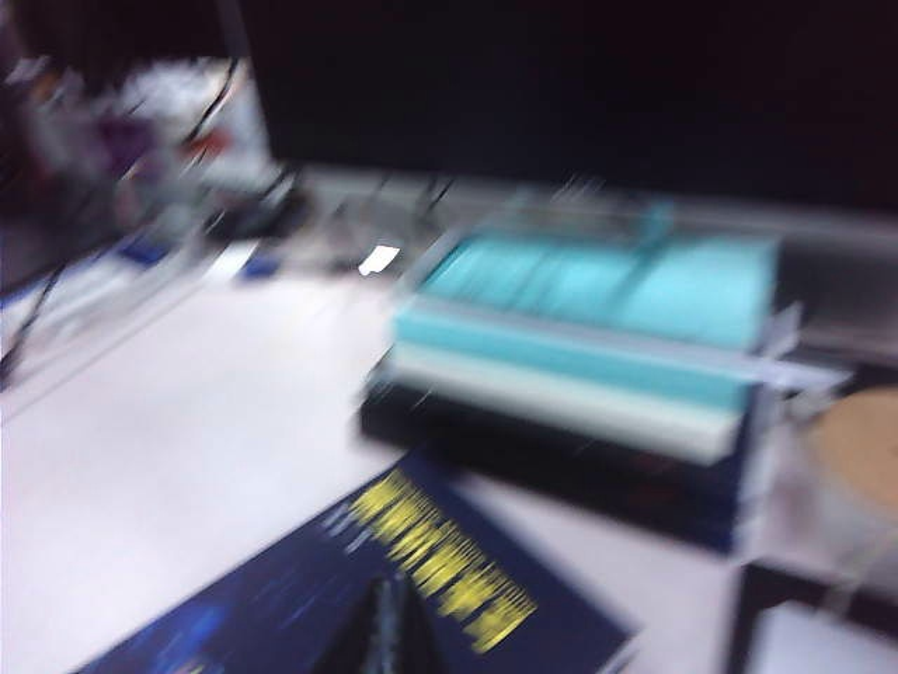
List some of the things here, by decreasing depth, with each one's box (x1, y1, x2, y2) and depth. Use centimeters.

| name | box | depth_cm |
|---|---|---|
| black monitor | [0, 0, 230, 300] | 90.3 |
| dark blue book | [359, 371, 770, 553] | 39.9 |
| dark blue book | [79, 455, 631, 674] | 39.0 |
| round cardboard lid | [815, 388, 898, 518] | 36.6 |
| black monitor | [241, 0, 898, 209] | 34.6 |

